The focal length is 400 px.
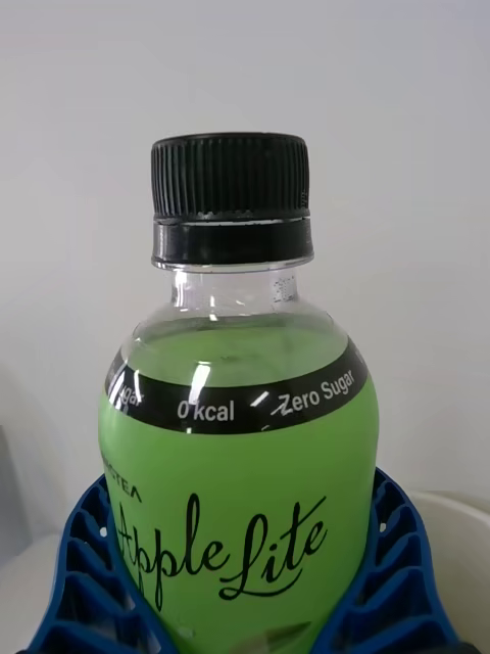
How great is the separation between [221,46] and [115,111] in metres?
0.101

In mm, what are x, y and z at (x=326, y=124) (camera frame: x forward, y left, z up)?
(210, -44, 108)

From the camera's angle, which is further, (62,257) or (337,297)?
(62,257)

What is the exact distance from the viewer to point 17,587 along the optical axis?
26.29 inches

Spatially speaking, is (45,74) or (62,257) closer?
(45,74)

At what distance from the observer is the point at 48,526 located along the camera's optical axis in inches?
31.43

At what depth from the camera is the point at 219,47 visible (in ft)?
0.733

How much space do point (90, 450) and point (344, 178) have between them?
0.502 metres

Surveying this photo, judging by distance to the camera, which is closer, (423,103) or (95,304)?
(423,103)

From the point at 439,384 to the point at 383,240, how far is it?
3.54 inches

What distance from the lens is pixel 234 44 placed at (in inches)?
8.58

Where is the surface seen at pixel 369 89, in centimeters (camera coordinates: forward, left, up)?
(19.5, -6.2, 11.7)

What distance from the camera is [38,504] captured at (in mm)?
782

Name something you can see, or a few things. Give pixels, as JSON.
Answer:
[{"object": "ribbed cap", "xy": [230, 176]}, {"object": "bottle", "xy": [240, 491]}]

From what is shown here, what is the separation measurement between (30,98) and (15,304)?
255 millimetres

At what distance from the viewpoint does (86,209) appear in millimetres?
350

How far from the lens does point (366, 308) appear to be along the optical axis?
0.236 metres

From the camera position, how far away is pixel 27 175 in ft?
1.243
